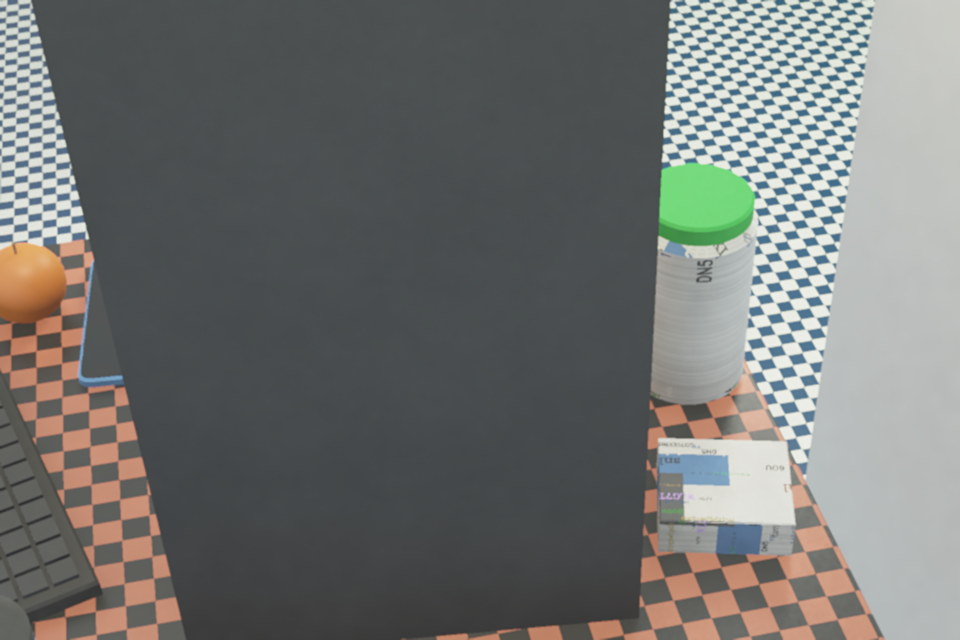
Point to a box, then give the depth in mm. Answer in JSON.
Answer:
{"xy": [724, 497], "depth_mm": 988}

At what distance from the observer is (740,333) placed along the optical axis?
106.4cm

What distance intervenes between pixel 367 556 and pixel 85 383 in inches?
12.63

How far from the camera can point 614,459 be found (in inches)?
34.08

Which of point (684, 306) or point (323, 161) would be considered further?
point (684, 306)

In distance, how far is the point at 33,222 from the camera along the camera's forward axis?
255.0 centimetres

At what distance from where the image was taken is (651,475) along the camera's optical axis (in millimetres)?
1045

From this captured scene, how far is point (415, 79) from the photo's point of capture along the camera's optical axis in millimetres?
699

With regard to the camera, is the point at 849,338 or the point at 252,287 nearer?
the point at 252,287

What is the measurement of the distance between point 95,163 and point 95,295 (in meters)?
0.493

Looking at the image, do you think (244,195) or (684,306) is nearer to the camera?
(244,195)

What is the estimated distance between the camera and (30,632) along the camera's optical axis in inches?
33.31

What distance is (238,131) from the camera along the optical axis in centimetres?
70.9

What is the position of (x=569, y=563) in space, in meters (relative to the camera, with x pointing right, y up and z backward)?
(0.051, -0.140, -0.918)

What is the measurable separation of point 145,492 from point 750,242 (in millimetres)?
424

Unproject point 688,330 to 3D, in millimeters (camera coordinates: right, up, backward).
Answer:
(136, -7, -1042)

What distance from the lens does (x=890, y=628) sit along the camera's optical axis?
146.8 centimetres

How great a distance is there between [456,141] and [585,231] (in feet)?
0.270
